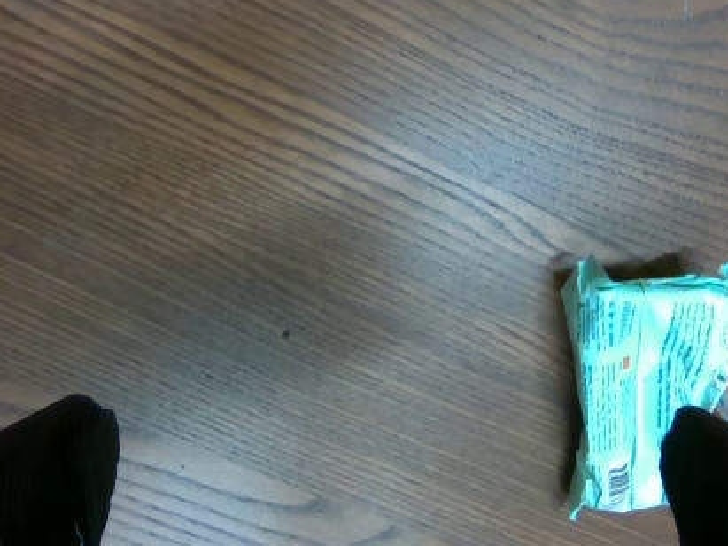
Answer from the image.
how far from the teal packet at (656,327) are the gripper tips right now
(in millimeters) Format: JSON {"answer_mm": 183}
